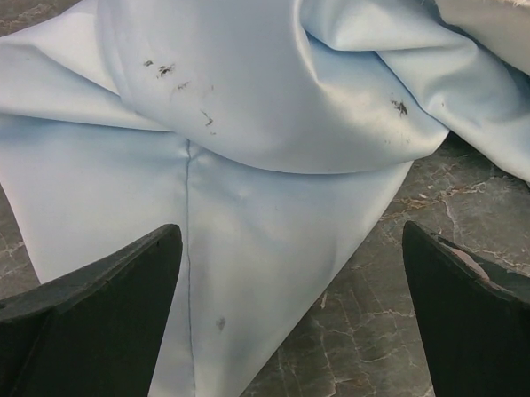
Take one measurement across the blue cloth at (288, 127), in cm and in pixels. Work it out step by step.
Physical size ≈ 22.1 cm
Edge pixels: (28, 249), (473, 41)
Size in pixels = √((473 − 28)² + (249 − 41)²) = 491 px
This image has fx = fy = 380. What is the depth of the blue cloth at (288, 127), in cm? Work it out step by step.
Distance = focal length × physical size ÷ size in pixels = 380 × 22.1 ÷ 491 = 17.1 cm
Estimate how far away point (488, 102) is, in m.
0.184
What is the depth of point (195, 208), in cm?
18.0
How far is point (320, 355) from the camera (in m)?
0.177
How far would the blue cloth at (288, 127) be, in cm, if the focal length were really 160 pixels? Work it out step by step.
Distance = focal length × physical size ÷ size in pixels = 160 × 22.1 ÷ 491 = 7.2 cm
